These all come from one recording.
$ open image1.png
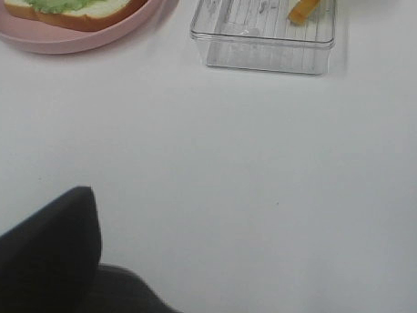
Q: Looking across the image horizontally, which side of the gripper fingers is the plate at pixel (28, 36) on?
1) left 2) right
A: 1)
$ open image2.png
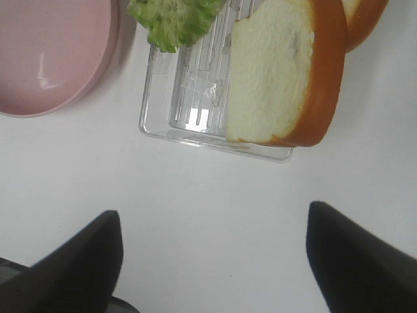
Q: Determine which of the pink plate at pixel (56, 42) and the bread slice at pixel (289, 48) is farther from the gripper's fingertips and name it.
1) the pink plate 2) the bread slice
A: 1)
